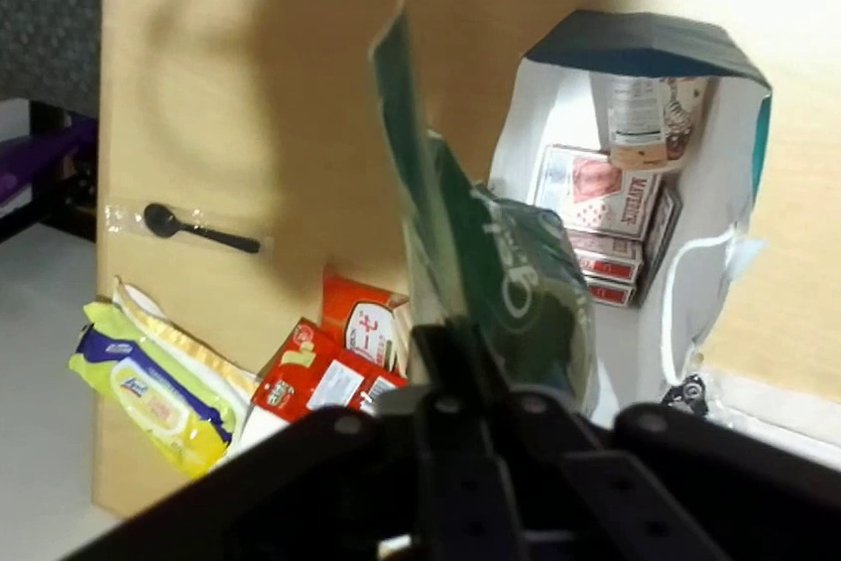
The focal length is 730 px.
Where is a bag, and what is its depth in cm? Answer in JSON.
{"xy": [645, 44], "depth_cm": 36.1}
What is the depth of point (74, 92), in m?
1.10
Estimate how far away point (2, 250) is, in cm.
157.5
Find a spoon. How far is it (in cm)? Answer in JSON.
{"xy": [199, 229], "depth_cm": 77.0}
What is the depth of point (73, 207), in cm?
167.9
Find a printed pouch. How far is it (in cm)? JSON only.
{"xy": [651, 117], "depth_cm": 51.8}
